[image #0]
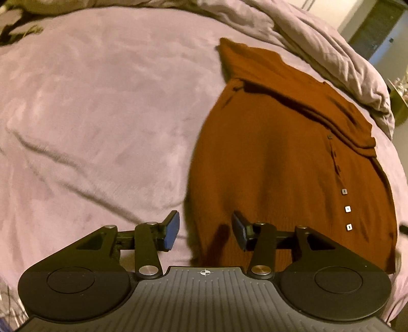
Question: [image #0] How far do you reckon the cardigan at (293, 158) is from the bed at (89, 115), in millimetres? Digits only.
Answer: 258

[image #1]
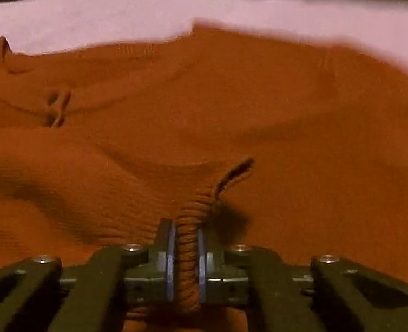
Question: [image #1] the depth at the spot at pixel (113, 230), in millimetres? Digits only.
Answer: 153

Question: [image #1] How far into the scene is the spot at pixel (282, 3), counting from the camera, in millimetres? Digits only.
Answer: 348

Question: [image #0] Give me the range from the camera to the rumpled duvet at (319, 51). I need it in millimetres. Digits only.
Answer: 470

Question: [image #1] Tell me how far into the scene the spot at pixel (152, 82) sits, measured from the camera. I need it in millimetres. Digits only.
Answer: 261

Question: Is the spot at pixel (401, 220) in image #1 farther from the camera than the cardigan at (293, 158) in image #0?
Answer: No

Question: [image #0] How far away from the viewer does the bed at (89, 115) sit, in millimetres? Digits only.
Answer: 190

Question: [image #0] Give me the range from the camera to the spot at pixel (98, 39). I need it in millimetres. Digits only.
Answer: 284

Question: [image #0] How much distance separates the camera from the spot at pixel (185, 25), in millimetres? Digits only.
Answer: 405

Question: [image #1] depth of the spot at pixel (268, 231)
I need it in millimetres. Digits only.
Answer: 179

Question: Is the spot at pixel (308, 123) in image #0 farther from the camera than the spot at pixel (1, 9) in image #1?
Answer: No

